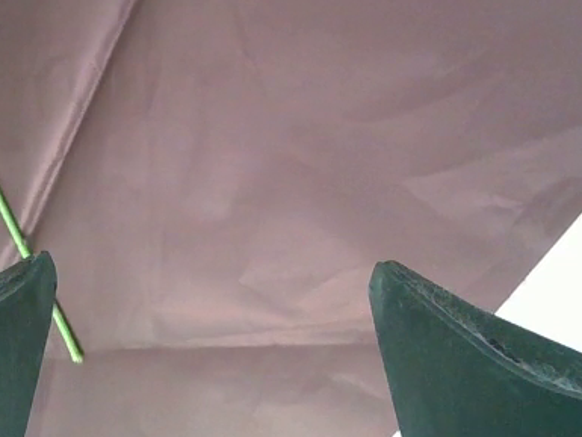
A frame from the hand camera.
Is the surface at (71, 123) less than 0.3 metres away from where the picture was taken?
No
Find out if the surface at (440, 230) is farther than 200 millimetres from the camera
Yes
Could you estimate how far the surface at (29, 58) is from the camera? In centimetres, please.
I'd say 35 centimetres.
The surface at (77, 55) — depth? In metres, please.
0.34 metres or so.
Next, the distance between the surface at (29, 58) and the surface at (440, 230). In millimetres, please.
My estimate is 264 millimetres.
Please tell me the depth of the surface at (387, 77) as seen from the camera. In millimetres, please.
It's 307 millimetres away.
